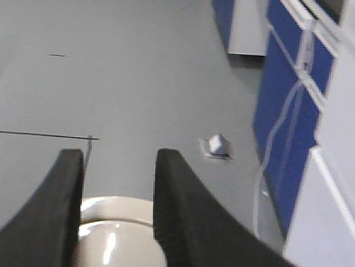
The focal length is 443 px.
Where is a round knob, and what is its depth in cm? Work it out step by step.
Location: (120, 266)
Endpoints: (76, 249), (161, 249)
Span in pixels = 161 - 76 = 85 px
Real span ~ 1.4 cm
Distance from the camera = focal length * real span / span in pixels = 443 * 1.4 / 85 = 7.3 cm
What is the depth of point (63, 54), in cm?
240.4
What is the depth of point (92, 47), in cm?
249.6
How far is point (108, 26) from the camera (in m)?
2.769
